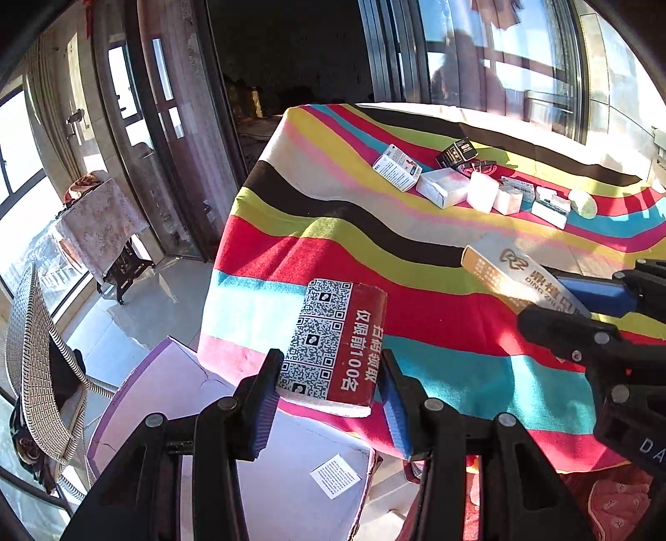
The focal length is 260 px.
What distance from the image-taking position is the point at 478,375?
0.559 feet

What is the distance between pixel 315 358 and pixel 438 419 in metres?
0.053

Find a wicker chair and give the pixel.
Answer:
(33, 358)

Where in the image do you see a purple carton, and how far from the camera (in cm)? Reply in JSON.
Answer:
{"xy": [179, 387], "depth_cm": 31.9}

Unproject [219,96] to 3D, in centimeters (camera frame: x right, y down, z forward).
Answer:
(-41.9, -73.0, 71.4)

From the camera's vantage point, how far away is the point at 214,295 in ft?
0.744

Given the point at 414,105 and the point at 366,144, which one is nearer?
the point at 366,144

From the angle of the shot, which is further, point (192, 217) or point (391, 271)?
point (192, 217)

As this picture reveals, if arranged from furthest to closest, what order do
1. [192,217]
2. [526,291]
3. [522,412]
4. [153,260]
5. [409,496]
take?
[153,260] → [192,217] → [409,496] → [522,412] → [526,291]

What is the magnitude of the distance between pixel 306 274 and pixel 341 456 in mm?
199

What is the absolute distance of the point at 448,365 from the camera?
0.598 feet

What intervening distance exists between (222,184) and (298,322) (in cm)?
130.8

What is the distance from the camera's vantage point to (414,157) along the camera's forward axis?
44.2cm

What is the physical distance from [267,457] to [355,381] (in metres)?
0.261

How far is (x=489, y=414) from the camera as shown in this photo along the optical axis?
0.481ft

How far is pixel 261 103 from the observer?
115.41 inches

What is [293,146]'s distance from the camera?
1.021ft

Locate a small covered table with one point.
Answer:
(100,225)

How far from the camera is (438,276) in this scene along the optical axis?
262 mm

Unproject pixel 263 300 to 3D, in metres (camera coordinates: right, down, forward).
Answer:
(-0.055, 0.011, 0.208)
